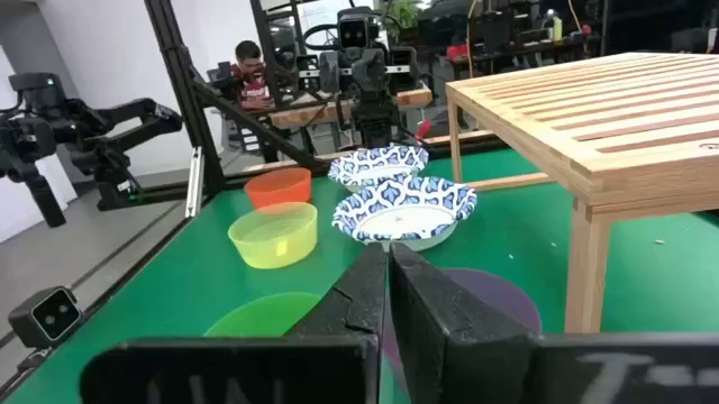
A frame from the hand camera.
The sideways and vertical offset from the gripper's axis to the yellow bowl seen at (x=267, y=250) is 12.0cm to the left and 16.2cm down.
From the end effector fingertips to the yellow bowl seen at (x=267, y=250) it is 37.2cm.
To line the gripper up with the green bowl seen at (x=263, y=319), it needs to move 9.3cm to the left.
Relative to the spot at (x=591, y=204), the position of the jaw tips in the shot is lower.
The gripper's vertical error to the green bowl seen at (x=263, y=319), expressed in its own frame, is 15.9cm down.
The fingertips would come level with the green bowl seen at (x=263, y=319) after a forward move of 17.6cm.
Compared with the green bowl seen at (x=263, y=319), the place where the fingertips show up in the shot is higher.
